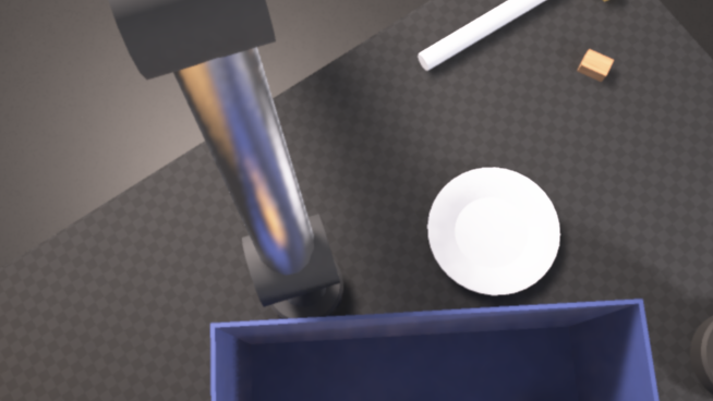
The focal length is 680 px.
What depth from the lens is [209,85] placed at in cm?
41.9

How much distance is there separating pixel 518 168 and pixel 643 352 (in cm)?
33.3

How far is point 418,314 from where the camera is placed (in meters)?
0.630

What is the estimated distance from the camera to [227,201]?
0.890m

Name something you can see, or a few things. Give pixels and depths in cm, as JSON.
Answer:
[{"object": "plate", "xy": [493, 231], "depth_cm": 87.3}, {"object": "block", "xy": [595, 65], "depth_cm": 92.0}, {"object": "hammer", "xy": [522, 5], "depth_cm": 94.0}]

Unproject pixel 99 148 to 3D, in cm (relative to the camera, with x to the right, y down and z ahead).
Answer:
(-63.9, -12.9, 168.6)

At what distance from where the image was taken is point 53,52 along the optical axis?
176.0 centimetres

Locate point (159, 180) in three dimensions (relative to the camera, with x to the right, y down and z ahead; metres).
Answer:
(-0.261, -0.027, 0.898)

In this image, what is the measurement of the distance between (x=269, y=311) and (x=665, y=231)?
51.1 cm

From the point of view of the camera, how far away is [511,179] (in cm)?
88.0

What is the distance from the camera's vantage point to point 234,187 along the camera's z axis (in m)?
0.520

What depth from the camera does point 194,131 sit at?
5.571 ft

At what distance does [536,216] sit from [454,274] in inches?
5.18

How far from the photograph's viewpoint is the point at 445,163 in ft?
2.962

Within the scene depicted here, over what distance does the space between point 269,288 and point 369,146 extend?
32.3 centimetres
